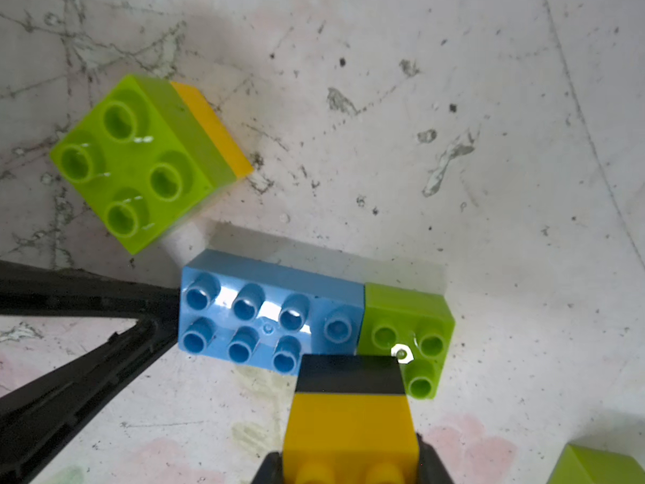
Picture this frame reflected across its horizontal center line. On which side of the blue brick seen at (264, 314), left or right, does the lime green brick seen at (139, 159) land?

left

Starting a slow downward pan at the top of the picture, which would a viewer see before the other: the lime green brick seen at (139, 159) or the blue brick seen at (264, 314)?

the lime green brick

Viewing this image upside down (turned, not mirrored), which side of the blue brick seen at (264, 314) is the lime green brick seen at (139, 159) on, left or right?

right

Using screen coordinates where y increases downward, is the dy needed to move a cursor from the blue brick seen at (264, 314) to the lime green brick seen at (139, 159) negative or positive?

negative

